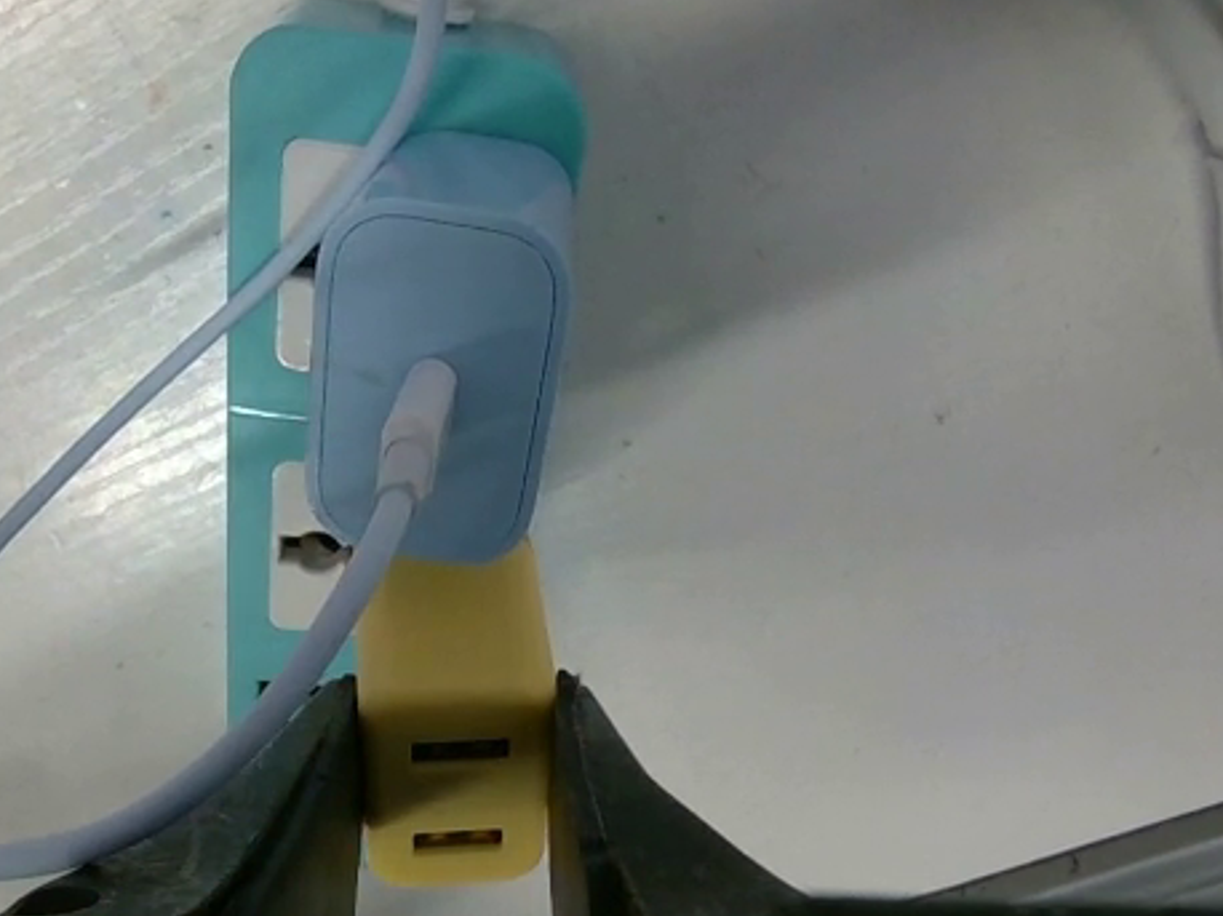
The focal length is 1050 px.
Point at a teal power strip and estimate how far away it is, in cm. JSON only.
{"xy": [319, 78], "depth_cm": 13.6}
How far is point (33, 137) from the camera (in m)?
0.167
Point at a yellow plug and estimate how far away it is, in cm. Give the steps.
Pixel: (455, 652)
Opposite edges: (362, 723), (551, 709)
Apparent size = √((551 - 362)² + (723 - 709)²) = 190 px
True size ≈ 2.4 cm
Distance = focal length · true size / apparent size = 1050 · 2.4 / 190 = 13.3 cm
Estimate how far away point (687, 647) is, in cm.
22.8
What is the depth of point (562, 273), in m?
0.114
